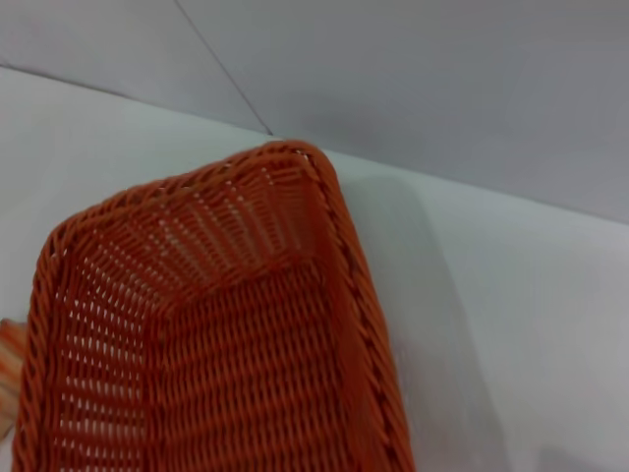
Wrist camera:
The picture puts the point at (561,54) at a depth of 249 mm.
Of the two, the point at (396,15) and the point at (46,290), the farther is the point at (46,290).
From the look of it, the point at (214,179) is 352 mm from the camera.
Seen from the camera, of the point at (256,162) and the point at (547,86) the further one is the point at (256,162).
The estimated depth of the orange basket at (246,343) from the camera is 382 mm.
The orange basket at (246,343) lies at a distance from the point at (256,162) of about 118 mm.
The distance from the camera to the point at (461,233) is 378 mm.
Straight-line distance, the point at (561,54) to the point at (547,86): 23 mm.
